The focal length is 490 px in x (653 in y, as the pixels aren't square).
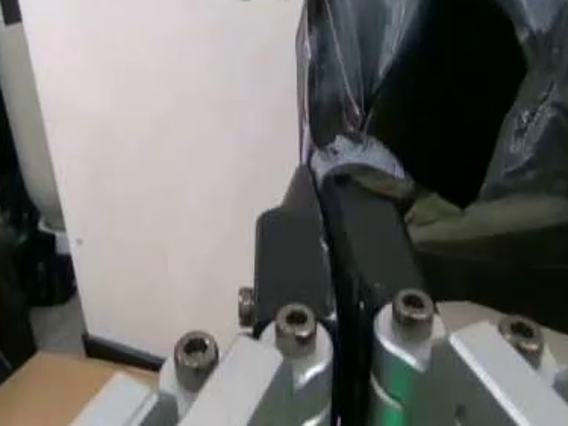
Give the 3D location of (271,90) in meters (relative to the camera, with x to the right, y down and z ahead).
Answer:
(-0.015, -0.105, 0.558)

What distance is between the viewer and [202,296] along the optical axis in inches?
27.99

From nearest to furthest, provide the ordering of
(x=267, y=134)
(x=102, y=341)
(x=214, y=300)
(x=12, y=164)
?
1. (x=267, y=134)
2. (x=214, y=300)
3. (x=102, y=341)
4. (x=12, y=164)

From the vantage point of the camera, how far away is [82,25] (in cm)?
69.9

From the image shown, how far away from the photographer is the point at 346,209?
11.7 centimetres

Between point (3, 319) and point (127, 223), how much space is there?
1.064 ft

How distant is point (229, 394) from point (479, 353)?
0.124 feet

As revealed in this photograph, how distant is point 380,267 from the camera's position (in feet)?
0.327

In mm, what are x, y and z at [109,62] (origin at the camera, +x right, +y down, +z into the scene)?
(-250, -161, 688)

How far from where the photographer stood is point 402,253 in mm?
104

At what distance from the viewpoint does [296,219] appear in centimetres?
11.6

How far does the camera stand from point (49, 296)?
1111 mm

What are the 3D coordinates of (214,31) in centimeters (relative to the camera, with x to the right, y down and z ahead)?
(-8.4, -16.3, 57.9)

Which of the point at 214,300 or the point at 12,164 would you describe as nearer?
the point at 214,300

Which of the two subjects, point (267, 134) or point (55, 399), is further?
point (55, 399)

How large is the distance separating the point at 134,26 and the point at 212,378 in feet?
2.083

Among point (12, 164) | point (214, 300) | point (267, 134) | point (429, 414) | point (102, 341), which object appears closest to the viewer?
point (429, 414)

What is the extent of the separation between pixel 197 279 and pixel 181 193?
0.098 metres

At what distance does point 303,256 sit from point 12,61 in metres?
1.186

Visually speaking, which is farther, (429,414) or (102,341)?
(102,341)

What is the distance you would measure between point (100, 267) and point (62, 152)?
0.158 metres

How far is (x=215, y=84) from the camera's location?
1.961 feet

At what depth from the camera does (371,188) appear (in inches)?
5.00
